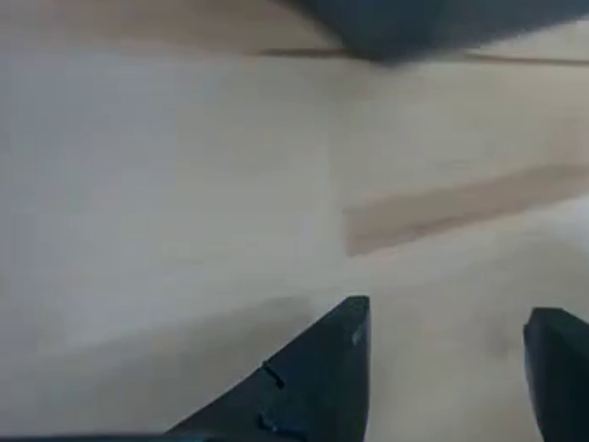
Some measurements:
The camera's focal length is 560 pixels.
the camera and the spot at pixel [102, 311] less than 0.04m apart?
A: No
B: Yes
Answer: A
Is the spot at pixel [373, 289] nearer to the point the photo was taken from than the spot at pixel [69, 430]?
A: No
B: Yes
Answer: A
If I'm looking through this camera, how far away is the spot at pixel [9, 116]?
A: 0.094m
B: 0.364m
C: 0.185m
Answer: A
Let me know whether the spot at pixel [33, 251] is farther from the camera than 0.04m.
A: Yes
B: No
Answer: A
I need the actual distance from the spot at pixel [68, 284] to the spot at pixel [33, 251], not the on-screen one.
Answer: 0.007m.
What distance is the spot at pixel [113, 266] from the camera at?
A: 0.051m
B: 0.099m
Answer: B
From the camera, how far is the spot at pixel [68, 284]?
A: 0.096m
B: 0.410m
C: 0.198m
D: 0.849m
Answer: A
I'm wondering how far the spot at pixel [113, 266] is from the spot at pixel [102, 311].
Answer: 0.007m.
